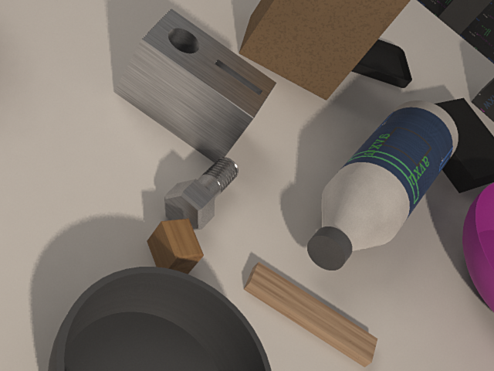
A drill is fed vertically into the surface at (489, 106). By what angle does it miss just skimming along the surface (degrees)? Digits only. 0
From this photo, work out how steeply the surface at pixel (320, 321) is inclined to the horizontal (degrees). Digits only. 0
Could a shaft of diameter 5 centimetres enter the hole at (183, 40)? No
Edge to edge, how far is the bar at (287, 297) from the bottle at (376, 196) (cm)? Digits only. 2
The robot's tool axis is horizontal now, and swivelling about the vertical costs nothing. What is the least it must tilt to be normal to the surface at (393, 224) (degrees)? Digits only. 31
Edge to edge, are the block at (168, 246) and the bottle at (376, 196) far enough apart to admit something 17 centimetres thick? No
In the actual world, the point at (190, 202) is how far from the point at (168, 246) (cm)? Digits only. 4
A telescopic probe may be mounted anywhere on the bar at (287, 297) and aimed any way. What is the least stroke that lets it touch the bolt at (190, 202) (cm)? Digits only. 5
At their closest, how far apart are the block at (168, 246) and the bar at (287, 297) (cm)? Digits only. 4
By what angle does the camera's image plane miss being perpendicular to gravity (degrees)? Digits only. 47
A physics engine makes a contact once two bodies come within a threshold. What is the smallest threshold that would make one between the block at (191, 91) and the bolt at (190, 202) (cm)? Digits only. 1
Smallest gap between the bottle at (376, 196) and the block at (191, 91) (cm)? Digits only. 8
